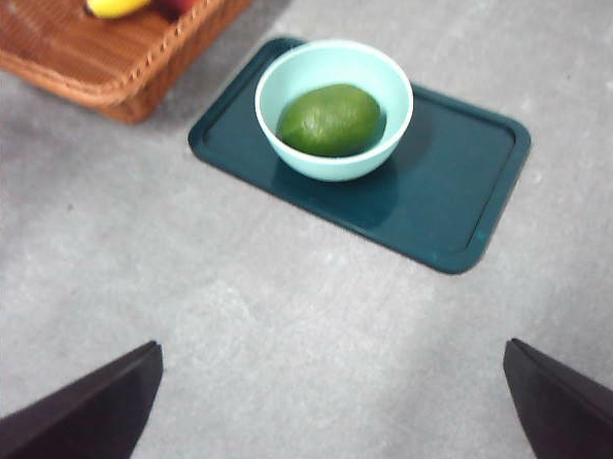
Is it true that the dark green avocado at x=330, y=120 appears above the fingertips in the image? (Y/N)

Y

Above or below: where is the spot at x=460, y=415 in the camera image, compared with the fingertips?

below

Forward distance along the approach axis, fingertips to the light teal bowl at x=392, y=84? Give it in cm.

28.9 centimeters

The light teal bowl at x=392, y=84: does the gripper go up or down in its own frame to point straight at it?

up

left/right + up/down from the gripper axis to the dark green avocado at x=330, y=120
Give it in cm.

left 0.2 centimeters / up 3.2 centimeters

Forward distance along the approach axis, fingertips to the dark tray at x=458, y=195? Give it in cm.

26.7 centimeters

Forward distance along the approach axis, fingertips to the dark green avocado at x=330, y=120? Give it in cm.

25.7 centimeters

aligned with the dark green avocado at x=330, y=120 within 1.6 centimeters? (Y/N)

N

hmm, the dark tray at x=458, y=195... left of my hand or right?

right

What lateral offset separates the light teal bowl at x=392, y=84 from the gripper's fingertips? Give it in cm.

right 4.7 centimeters

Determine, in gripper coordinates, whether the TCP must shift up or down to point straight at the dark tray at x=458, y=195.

down

